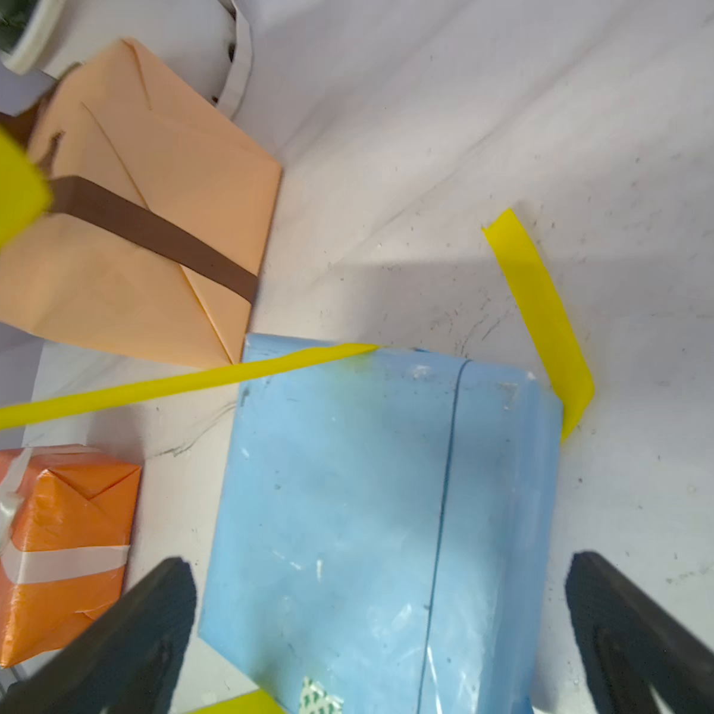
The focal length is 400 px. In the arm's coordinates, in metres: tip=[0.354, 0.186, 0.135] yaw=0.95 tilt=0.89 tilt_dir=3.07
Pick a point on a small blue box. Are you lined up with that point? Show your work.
Small blue box: pixel (376, 588)
Going straight down, the gripper lands at: (445, 548)
Gap right in the image ≈ -0.027 m
Gap up in the image ≈ -0.016 m
Image right, in the arm's axes = (cos(yaw), sin(yaw)) = (cos(0.95), sin(0.95)) = (0.582, 0.813)
Image up, in the arm's axes = (-sin(yaw), cos(yaw)) = (-0.813, 0.582)
Move = gap right × image right + gap up × image up = -0.027 × (0.582, 0.813) + (-0.016) × (-0.813, 0.582) = (-0.003, -0.031) m
New position = tip + move = (0.354, 0.186) + (-0.003, -0.031) = (0.351, 0.155) m
Length of the move = √((-0.003)² + (-0.031)²) = 0.031 m
Lined up (within 0.02 m)? 0.031 ≥ 0.02, so no
